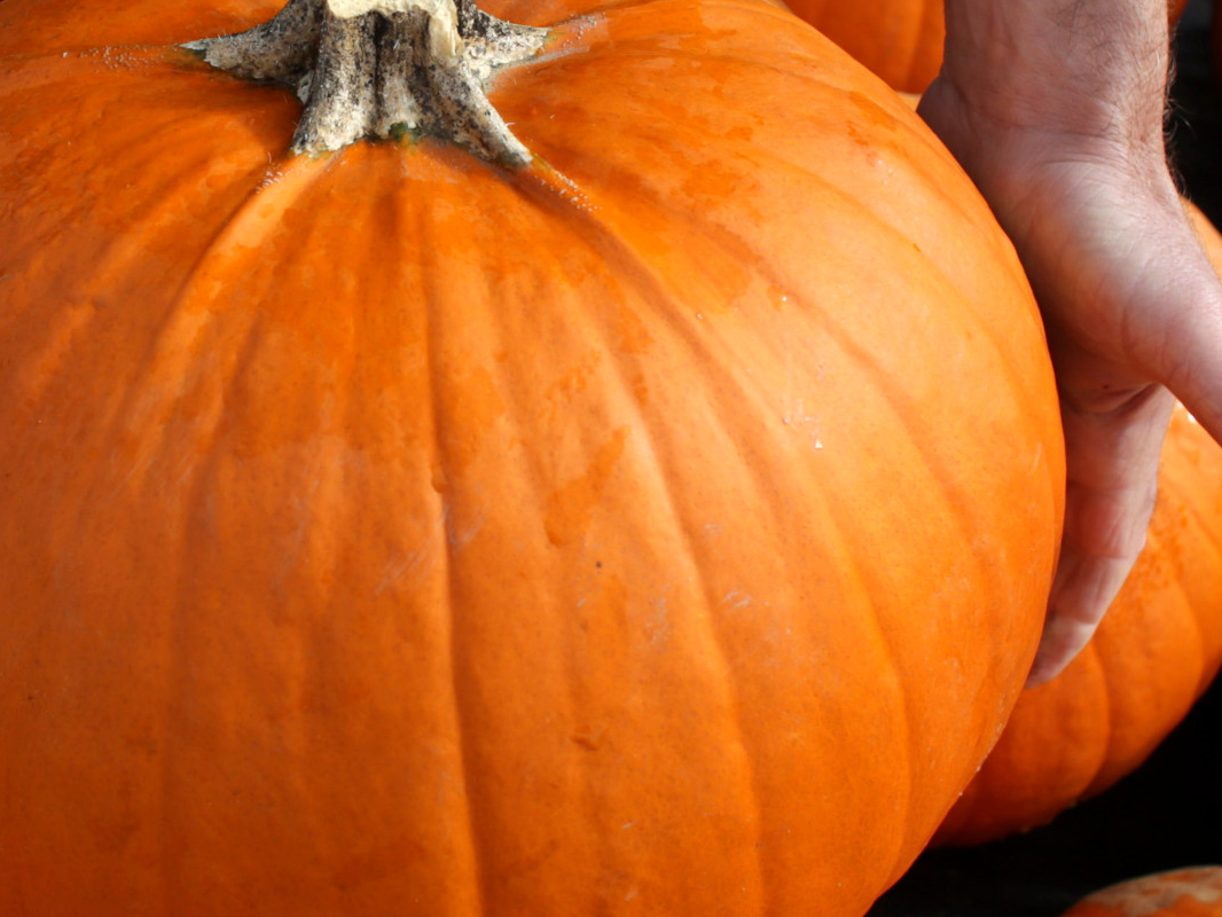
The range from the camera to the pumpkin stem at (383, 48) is 58.3 cm.
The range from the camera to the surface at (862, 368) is 57.3 cm.
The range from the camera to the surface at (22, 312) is 56.3 cm.
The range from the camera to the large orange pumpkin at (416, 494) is 53.5 cm.
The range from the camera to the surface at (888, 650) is 57.5 cm.
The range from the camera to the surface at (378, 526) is 53.5 cm.
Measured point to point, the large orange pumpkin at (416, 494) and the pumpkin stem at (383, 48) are 12.5 cm apart.
